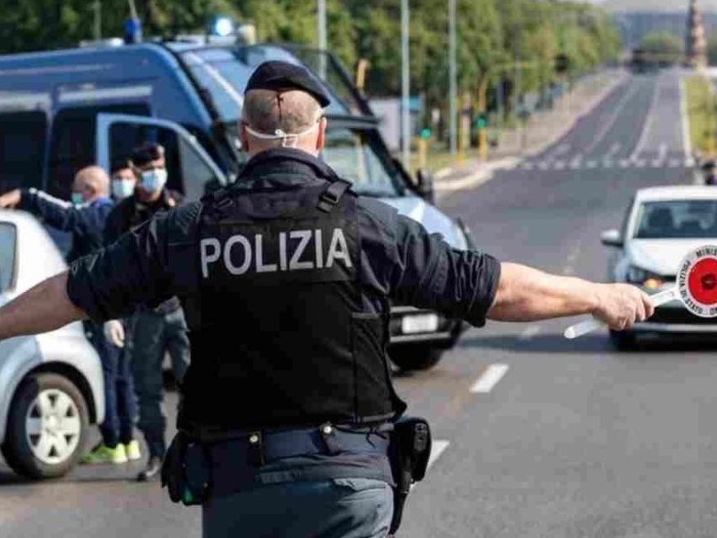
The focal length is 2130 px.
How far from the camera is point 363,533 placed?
4.65 metres

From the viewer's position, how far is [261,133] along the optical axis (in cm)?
473

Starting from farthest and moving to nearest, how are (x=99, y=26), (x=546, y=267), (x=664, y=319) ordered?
1. (x=99, y=26)
2. (x=546, y=267)
3. (x=664, y=319)

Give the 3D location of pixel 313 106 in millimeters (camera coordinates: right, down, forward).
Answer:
(-101, -362, 4754)

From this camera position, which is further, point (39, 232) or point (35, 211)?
point (35, 211)

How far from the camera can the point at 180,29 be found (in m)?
58.5

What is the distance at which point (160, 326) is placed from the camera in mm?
11139

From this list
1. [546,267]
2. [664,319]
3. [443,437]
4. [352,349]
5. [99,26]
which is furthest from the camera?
[99,26]

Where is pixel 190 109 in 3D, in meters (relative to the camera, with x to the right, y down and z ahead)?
(-1.36, -1.29, 17.23)

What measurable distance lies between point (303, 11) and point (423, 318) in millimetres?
51008

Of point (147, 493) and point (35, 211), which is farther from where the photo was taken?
point (35, 211)

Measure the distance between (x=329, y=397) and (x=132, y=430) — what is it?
7656mm

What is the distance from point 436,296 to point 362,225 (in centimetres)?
23

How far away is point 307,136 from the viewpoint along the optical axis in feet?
15.6

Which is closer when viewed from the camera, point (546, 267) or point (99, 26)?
point (546, 267)

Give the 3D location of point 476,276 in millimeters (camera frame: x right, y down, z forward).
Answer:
(257, 17, 4665)

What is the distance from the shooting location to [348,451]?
15.3ft

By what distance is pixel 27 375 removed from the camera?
11575 mm

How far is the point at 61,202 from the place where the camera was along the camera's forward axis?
12653mm

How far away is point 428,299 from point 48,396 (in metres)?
7.19

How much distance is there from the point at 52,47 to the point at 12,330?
58.6m

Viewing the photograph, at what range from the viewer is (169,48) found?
17716 mm

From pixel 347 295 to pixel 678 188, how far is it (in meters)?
16.9
